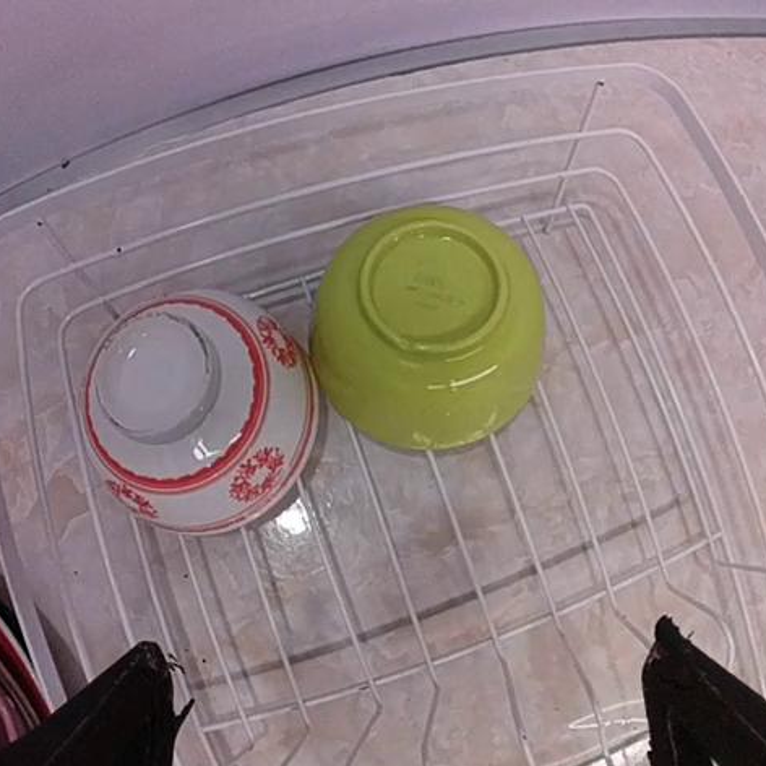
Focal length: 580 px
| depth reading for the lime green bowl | 22 centimetres |
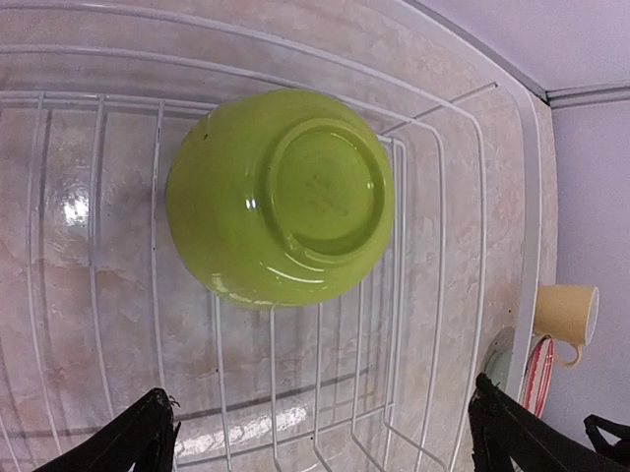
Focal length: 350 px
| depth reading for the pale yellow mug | 36 centimetres |
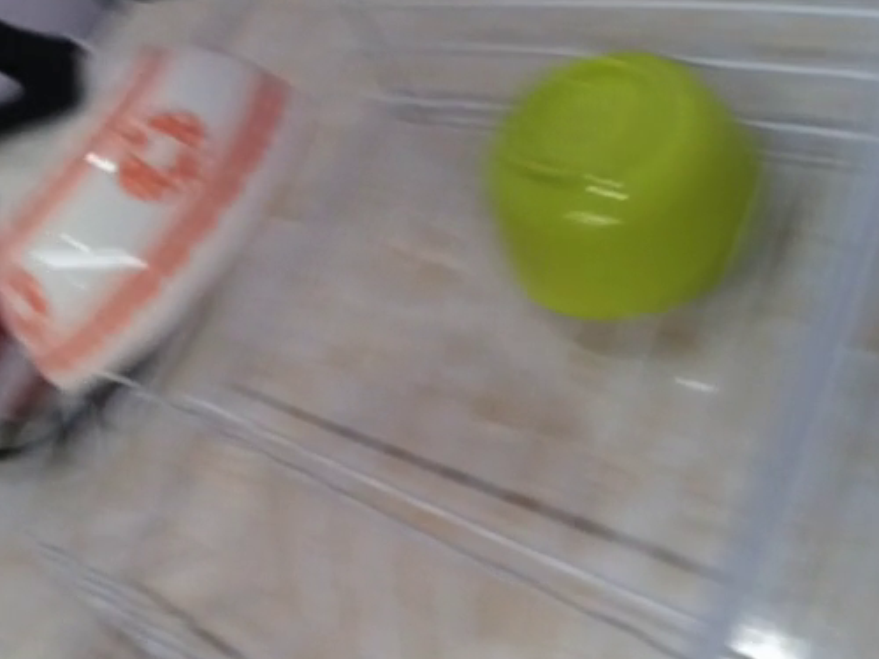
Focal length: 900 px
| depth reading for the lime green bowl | 30 centimetres |
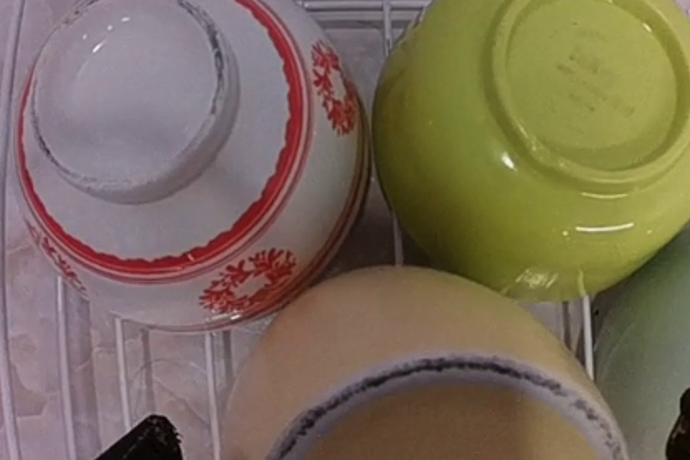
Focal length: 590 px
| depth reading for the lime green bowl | 14 centimetres |
